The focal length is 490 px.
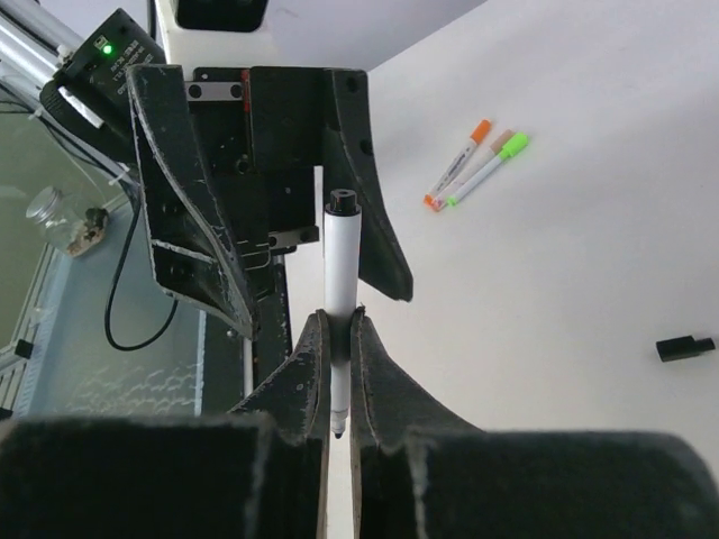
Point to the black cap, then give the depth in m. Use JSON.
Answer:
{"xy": [683, 349], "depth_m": 0.342}

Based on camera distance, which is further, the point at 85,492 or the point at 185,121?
the point at 185,121

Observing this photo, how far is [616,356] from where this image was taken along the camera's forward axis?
36.8 cm

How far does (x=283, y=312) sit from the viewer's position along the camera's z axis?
0.565m

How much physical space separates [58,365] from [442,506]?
2.817ft

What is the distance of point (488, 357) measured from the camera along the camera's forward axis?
0.417 meters

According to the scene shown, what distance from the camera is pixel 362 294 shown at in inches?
20.59

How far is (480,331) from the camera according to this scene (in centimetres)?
43.3

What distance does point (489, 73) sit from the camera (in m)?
0.611

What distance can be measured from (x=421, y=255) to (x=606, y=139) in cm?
21.1

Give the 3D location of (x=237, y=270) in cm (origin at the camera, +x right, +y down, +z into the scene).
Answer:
(-4.6, 0.0, 18.3)

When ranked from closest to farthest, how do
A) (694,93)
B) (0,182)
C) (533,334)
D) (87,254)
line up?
(533,334), (694,93), (87,254), (0,182)

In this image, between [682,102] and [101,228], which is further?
[101,228]

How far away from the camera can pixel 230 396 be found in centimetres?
54.1

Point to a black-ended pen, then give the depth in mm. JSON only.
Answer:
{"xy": [339, 264], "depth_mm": 130}

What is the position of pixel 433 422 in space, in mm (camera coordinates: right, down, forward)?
(11, 24, 75)

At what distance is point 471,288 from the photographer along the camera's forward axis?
461 millimetres

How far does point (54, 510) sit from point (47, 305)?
3.242ft

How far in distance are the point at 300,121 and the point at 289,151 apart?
0.016 meters
